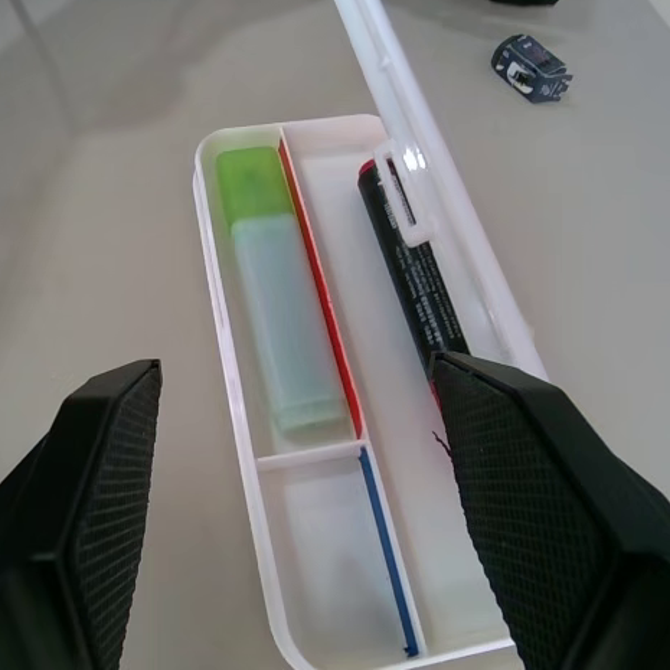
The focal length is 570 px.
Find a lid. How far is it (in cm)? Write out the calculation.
Pixel: (249, 173)
Edges: (221, 191), (284, 176)
Size in pixels = √((284 - 221)² + (191 - 176)²) = 65 px
Real size ≈ 2.8 cm
Depth = focal length · real size / size in pixels = 570 · 2.8 / 65 = 24.6 cm
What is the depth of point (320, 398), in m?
0.208
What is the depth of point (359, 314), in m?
0.231
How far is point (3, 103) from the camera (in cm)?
28.5
